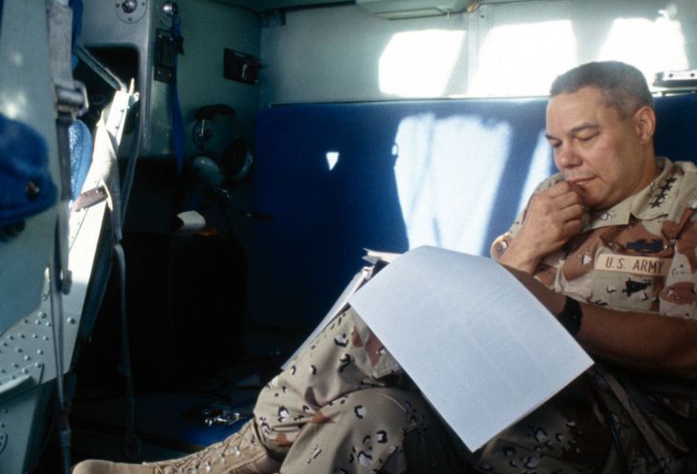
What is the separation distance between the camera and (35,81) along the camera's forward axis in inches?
42.7

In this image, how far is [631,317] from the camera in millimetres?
1593

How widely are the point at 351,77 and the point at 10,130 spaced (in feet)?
7.27

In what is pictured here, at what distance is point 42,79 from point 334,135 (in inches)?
61.6

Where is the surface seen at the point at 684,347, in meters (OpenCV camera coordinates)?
(0.58, 0.19, 1.53)

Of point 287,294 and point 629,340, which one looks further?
point 287,294

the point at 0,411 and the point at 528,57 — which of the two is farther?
the point at 528,57

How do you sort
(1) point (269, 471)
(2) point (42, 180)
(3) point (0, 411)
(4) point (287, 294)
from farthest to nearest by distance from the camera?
(4) point (287, 294) > (1) point (269, 471) > (3) point (0, 411) > (2) point (42, 180)

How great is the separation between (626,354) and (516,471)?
29 centimetres

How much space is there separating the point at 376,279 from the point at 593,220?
70cm

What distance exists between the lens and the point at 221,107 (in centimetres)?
300

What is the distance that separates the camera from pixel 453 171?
2421 millimetres

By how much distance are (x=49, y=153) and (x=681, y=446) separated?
4.15 feet

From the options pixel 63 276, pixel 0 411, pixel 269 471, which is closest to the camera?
pixel 63 276

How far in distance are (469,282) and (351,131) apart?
3.81 feet

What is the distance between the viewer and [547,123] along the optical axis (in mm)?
2047

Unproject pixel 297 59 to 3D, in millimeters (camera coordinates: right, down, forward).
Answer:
(-198, -662, 3208)

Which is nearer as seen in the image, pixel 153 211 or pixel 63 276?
pixel 63 276

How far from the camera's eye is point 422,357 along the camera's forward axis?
1.44 meters

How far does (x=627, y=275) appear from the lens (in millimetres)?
1807

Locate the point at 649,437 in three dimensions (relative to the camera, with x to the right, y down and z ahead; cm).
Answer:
(55, 37, 162)

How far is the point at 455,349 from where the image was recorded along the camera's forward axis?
1447 millimetres

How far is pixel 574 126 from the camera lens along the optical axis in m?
1.96
